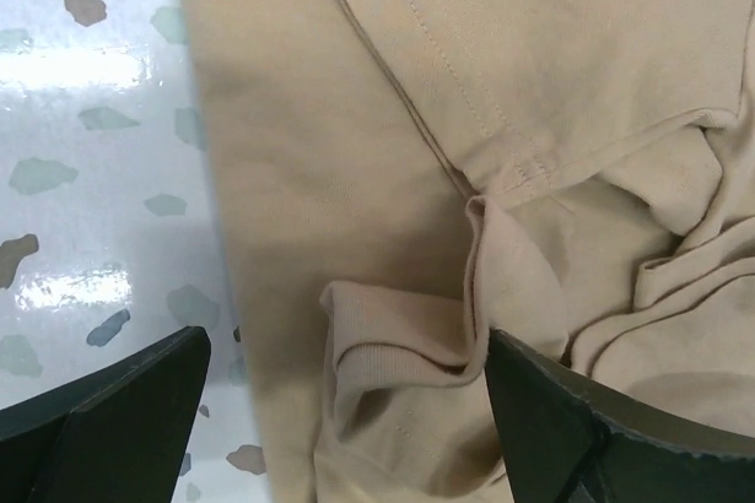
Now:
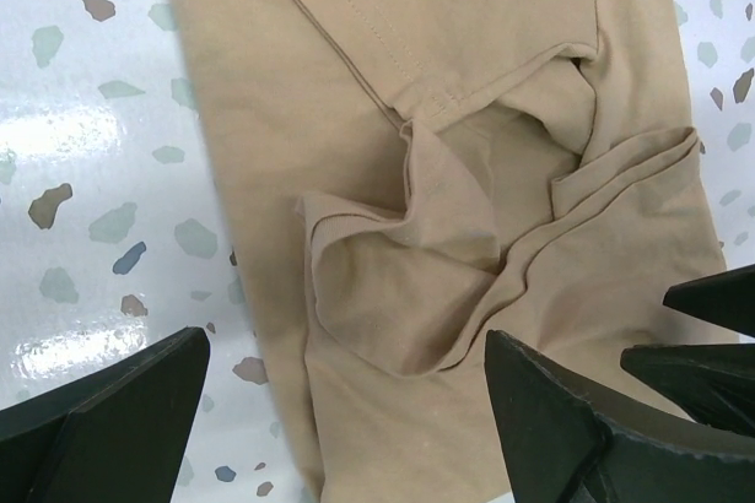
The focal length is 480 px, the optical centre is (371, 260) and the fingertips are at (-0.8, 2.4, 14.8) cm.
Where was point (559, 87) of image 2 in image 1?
[677, 160]
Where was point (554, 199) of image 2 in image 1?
[638, 287]
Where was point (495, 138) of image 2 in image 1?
[581, 209]
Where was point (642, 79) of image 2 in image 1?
out of view
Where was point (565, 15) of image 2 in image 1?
[705, 69]
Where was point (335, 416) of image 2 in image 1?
out of view
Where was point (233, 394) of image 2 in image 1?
[225, 483]
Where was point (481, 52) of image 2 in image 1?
[588, 109]
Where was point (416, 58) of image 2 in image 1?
[501, 108]
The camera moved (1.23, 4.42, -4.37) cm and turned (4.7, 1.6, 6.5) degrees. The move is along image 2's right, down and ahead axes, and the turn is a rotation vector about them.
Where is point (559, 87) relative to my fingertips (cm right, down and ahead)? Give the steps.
In image 1: (677, 160)
Lens distortion: small
Corrected for the turn = (677, 160) rotated by (-4.7, -1.6, -6.5) degrees = (643, 170)
Disparity in x = 643 - 559 = 84 px
Pixels from centre = 643 - 371 = 272 px
Depth = (focal length · move right - pixels from centre · move ahead) / disparity = (480 · 1.23 - 272 · (-4.37)) / 84 = (590.4 - (-1188.64)) / 84 = 1779.04 / 84 = 21.2 cm
Right of the camera = (x - centre x) · depth / focal length = (559 - 371) · 21.2 / 480 = 8.3 cm
Down from the camera = (y - centre y) · depth / focal length = (87 - 260) · 21.2 / 480 = -7.6 cm
From the fingertips = (right, down, depth) - fingertips = (8.3, -7.6, 21.2) - (-0.8, 2.4, 14.8) = (9.1, -10.0, 6.4) cm
Would the fingertips close on that exact spot? no
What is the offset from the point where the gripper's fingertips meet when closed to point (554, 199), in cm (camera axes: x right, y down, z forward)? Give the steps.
In image 1: (638, 287)
Lens distortion: small
Corrected for the turn = (638, 287) rotated by (-4.7, -1.6, -6.5) degrees = (626, 296)
Disparity in y = 296 - 199 = 97 px
Pixels from centre = 296 - 260 = 36 px
Depth = (focal length · move down - pixels from centre · move ahead) / disparity = (480 · 4.42 - 36 · (-4.37)) / 97 = (2121.6 - (-157.32)) / 97 = 2278.92 / 97 = 23.5 cm
Right of the camera = (x - centre x) · depth / focal length = (554 - 371) · 23.5 / 480 = 9.0 cm
Down from the camera = (y - centre y) · depth / focal length = (199 - 260) · 23.5 / 480 = -3.0 cm
From the fingertips = (right, down, depth) - fingertips = (9.0, -3.0, 23.5) - (-0.8, 2.4, 14.8) = (9.8, -5.4, 8.7) cm
Would the fingertips close on that exact spot? no
